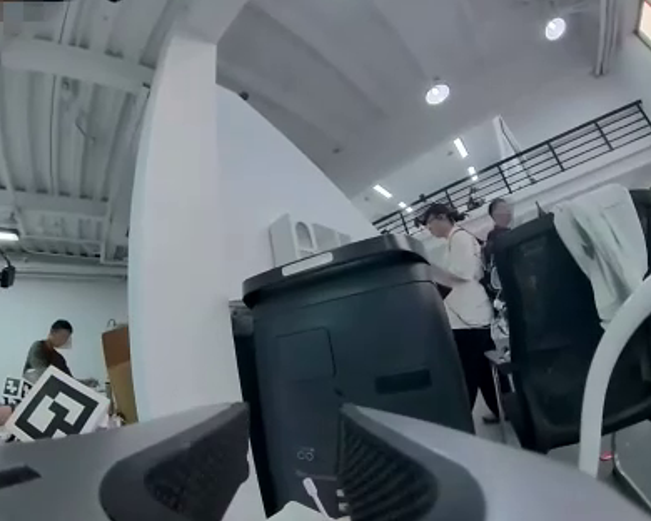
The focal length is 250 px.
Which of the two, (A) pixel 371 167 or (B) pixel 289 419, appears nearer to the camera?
(B) pixel 289 419

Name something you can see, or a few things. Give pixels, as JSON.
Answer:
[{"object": "white toothbrush", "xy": [322, 510]}]

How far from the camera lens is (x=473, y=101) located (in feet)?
15.447

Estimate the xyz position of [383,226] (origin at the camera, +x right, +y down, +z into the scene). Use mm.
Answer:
(1470, -879, 6419)

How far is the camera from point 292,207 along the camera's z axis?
252.7 centimetres

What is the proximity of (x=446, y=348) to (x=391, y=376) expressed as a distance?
0.140 m

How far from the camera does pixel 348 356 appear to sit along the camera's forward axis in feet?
1.800

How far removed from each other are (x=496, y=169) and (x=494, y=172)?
7.25 inches

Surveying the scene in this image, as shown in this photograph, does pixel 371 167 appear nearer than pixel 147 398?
No

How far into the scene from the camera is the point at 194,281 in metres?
0.594

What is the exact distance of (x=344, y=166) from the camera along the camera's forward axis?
644.6cm

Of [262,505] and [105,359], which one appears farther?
[105,359]

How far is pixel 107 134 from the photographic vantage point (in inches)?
58.37

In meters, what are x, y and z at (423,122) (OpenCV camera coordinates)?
(2.242, -3.134, 5.314)

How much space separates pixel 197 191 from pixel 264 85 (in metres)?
4.843

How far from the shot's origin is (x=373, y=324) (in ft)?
1.812

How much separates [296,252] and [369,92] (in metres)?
4.531

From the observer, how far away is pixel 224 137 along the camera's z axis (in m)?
2.248
